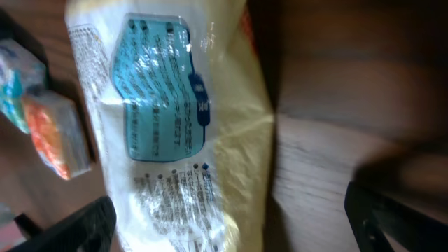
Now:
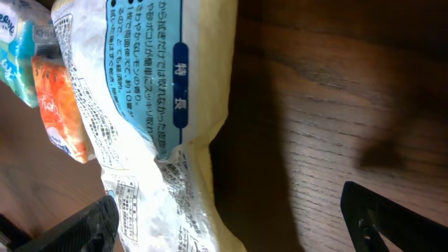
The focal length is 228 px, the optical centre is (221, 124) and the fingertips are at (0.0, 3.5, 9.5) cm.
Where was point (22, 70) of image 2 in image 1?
[14, 106]
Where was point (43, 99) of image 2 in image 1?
[32, 129]
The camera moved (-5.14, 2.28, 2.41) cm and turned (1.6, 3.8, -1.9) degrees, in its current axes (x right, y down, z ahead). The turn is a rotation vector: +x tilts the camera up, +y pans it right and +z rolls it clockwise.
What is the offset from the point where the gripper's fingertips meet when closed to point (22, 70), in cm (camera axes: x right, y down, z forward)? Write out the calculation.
In image 1: (14, 106)
Lens distortion: small
With the camera's turn undone = (14, 106) rotated by (-1.6, -3.8, 1.9) degrees = (-14, 104)
Parallax in x = -14 - 22 = -36 px
Pixels from centre = -14 - 221 = -235 px
Depth = (focal length · move right - pixels from centre · move ahead) / parallax = (228 · (-5.14) - (-235) · 2.41) / (-36) = (-1171.92 - (-566.35)) / (-36) = -605.57 / (-36) = 16.8 cm
Right of the camera ≈ -14.9 cm
Down from the camera ≈ -4.1 cm
From the fingertips = (right, down, depth) - fingertips = (-14.9, -4.1, 16.8) - (0.0, 3.5, 9.5) = (-14.9, -7.6, 7.3) cm
Between the fingers? no
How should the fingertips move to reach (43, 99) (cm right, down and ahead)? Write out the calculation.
In image 1: (32, 129)
Lens distortion: small
With the camera's turn undone = (32, 129) rotated by (-1.6, -3.8, 1.9) degrees = (5, 129)
Parallax in x = 5 - 43 = -38 px
Pixels from centre = 5 - 221 = -216 px
Depth = (focal length · move right - pixels from centre · move ahead) / parallax = (228 · (-5.14) - (-216) · 2.41) / (-38) = (-1171.92 - (-520.56)) / (-38) = -651.36 / (-38) = 17.1 cm
Right of the camera ≈ -13.6 cm
Down from the camera ≈ -1.9 cm
From the fingertips = (right, down, depth) - fingertips = (-13.6, -1.9, 17.1) - (0.0, 3.5, 9.5) = (-13.6, -5.4, 7.6) cm
Between the fingers? no
